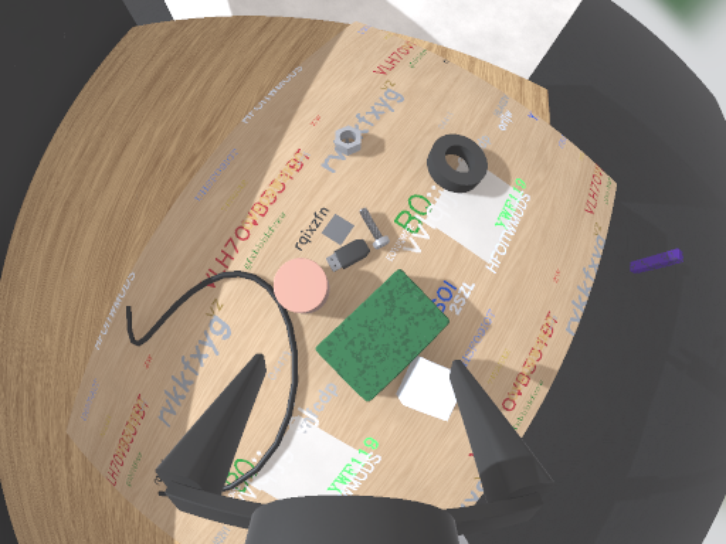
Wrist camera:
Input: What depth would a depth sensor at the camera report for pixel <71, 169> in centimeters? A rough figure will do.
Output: 28 centimeters
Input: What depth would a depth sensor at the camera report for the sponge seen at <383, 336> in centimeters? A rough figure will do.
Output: 24 centimeters
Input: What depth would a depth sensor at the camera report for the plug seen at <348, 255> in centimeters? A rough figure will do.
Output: 27 centimeters
